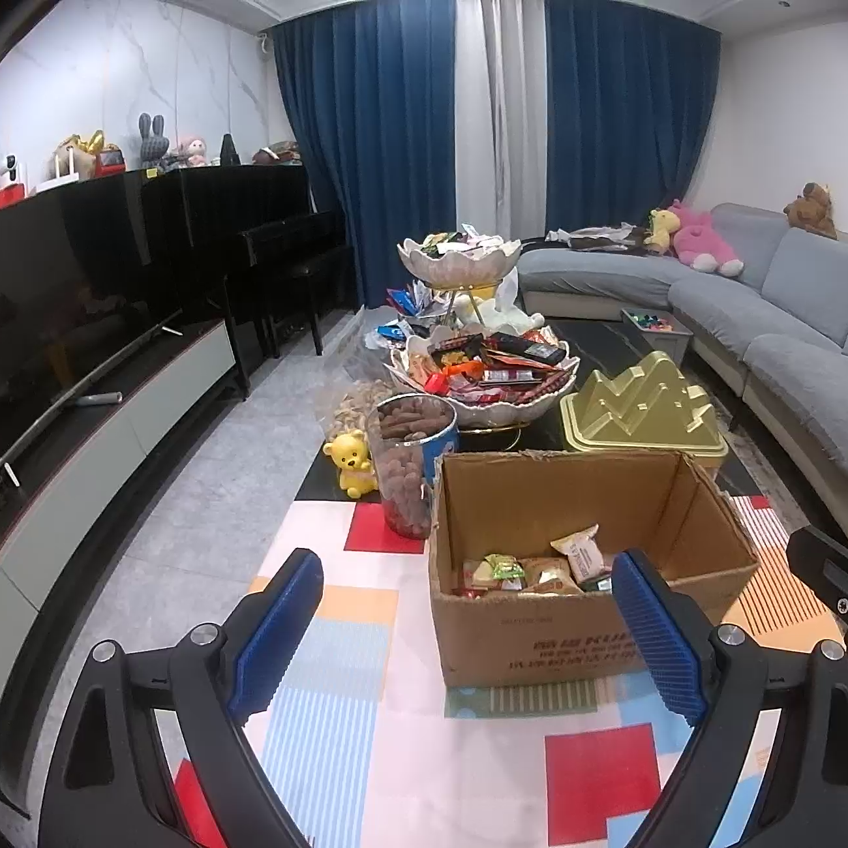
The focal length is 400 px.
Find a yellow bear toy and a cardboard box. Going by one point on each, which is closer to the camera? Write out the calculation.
Yellow bear toy: at (349, 451), depth ≈ 48.6 cm
Cardboard box: at (651, 501), depth ≈ 36.5 cm
Depths: 36.5 < 48.6
Answer: cardboard box
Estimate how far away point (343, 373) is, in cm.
54.5
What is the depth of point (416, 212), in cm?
221.1
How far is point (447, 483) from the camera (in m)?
0.349
